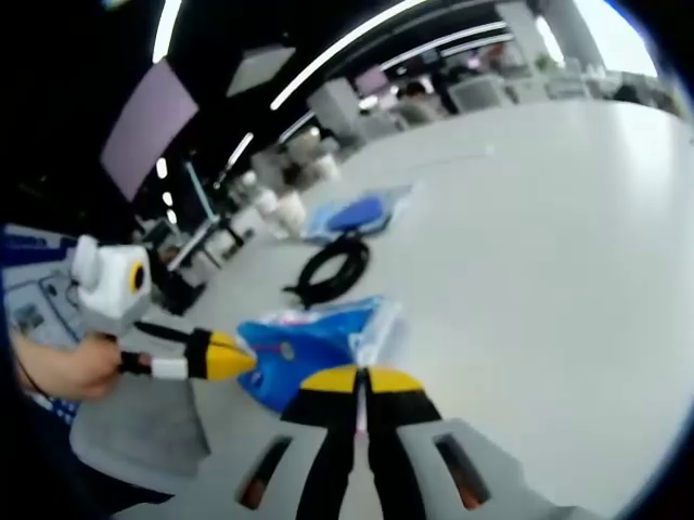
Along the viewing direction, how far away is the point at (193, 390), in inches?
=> 9.6
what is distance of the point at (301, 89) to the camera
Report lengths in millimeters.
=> 3791
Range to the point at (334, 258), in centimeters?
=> 31.9
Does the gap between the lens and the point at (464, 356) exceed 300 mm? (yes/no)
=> No
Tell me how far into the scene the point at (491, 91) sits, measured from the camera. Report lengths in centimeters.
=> 131.2
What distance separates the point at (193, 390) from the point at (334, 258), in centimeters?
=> 30.3
